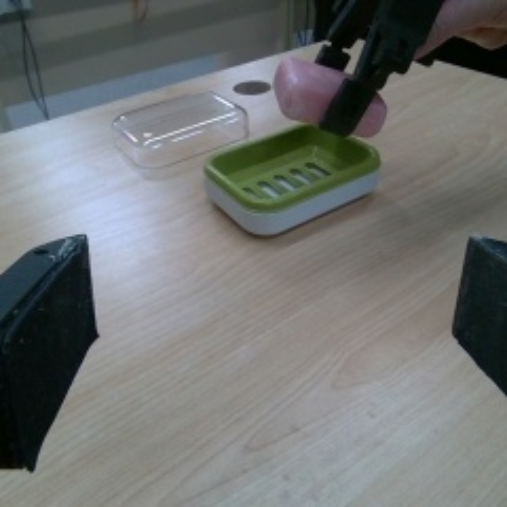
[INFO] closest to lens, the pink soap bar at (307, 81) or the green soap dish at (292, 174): the pink soap bar
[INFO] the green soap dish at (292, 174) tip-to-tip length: 0.134 metres
